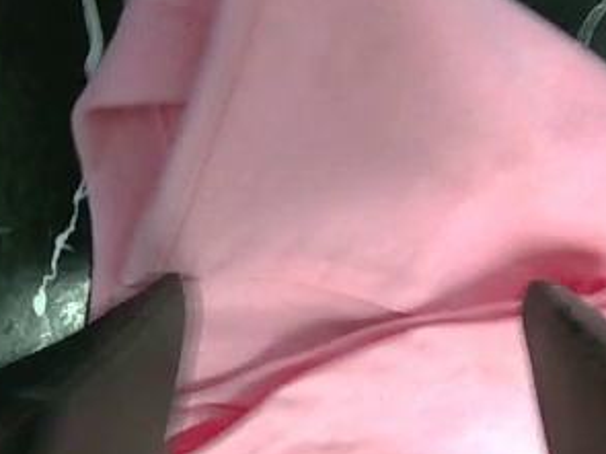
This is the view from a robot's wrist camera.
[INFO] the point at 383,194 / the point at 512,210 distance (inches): 1.2
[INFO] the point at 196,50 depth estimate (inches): 5.3
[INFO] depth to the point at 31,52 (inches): 5.7
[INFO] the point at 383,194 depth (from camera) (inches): 6.1
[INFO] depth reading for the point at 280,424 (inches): 6.9
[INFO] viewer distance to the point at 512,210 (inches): 6.6
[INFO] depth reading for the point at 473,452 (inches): 7.9
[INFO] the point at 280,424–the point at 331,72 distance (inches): 3.1
